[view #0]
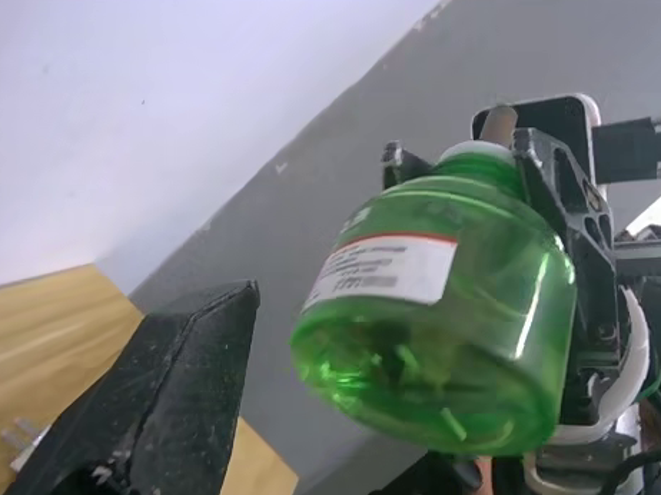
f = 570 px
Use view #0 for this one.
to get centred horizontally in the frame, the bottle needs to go left.
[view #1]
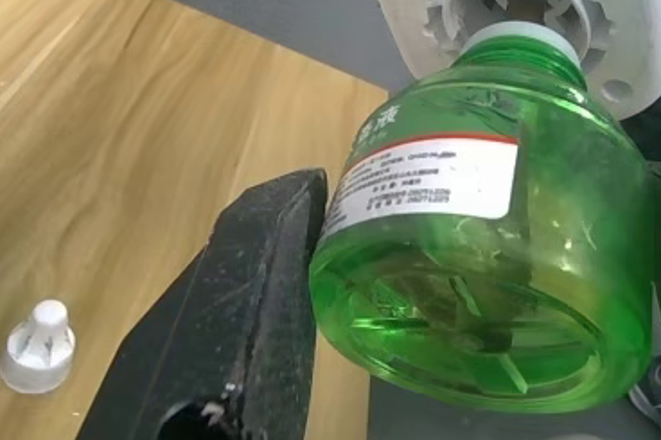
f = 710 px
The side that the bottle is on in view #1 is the right.
